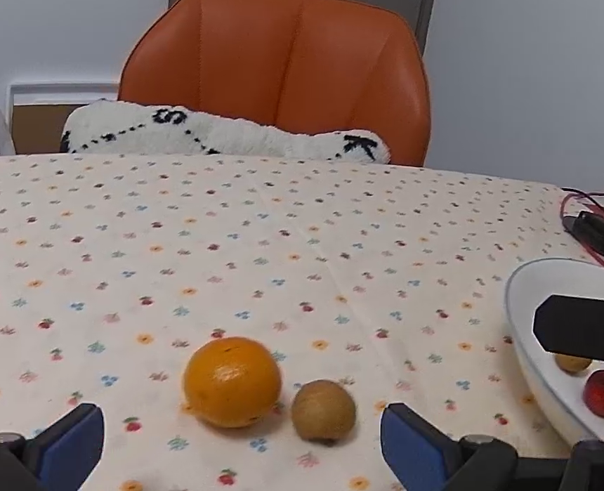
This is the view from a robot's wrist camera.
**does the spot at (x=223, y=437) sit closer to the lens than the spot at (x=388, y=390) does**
yep

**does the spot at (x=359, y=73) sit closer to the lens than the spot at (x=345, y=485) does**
nope

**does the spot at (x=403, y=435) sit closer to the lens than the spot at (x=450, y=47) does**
yep

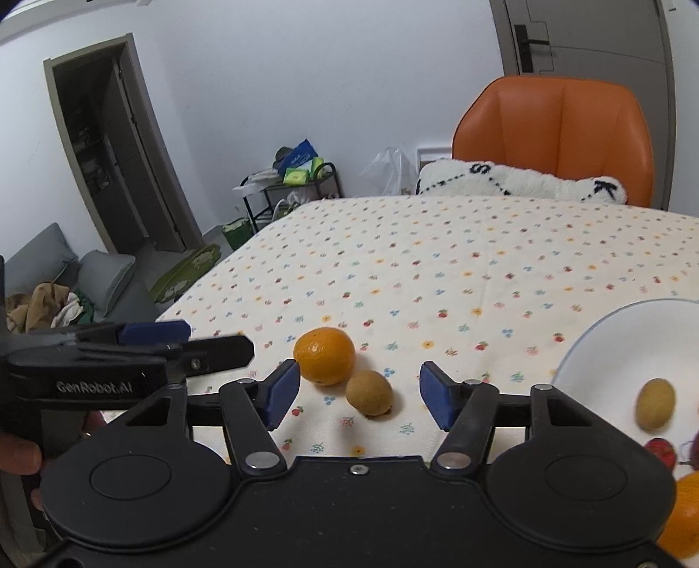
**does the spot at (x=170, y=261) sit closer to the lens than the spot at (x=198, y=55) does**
nope

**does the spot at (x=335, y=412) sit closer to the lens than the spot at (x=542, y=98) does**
yep

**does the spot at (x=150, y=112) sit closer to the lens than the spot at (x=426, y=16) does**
nope

